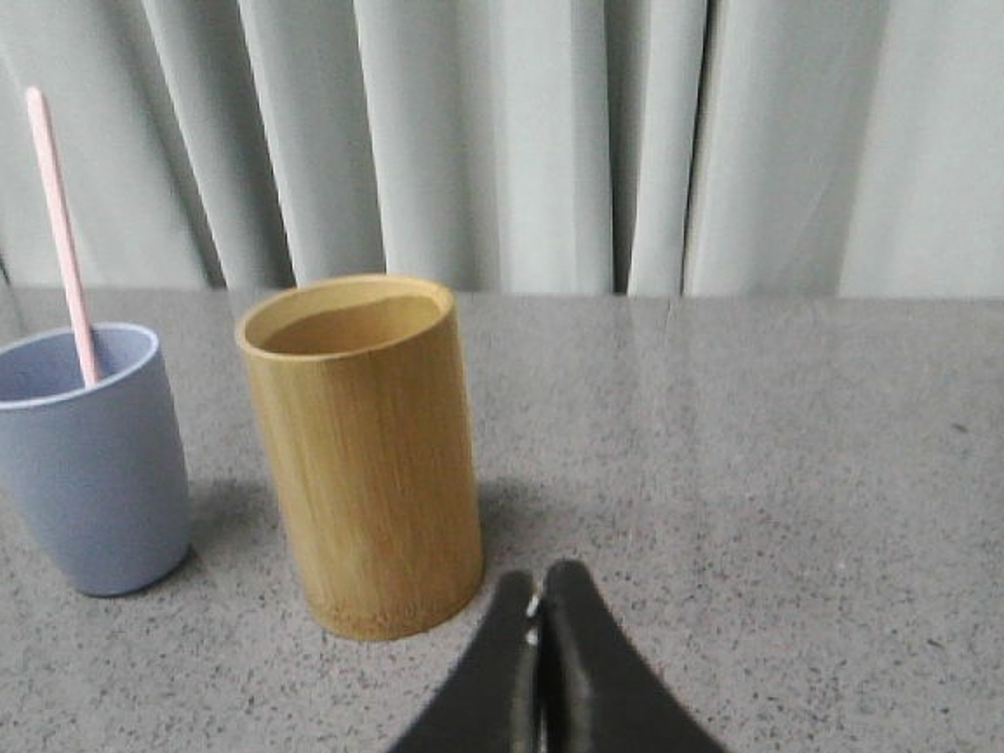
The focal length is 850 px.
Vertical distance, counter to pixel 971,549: 0.000 m
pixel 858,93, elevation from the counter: 0.140 m
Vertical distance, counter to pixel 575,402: 0.000 m
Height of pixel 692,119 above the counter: 0.131 m
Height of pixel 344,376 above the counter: 0.121 m
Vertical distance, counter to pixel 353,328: 0.108 m
